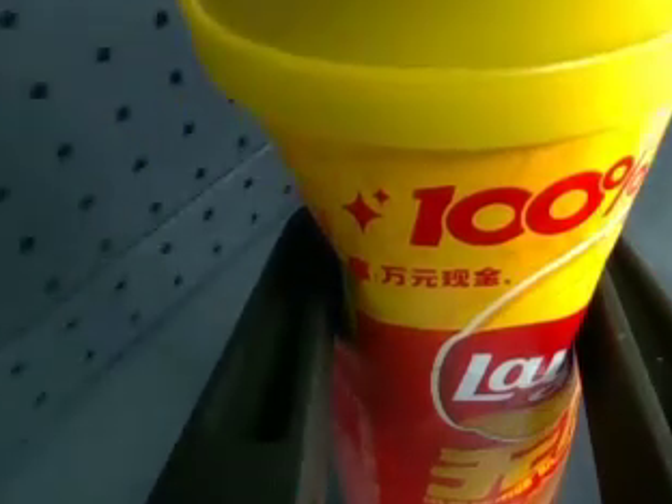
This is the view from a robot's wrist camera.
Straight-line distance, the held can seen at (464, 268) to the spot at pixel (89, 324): 248 mm.
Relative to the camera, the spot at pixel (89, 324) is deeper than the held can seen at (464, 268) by 218 mm.
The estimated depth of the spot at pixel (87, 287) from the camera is 287 mm.
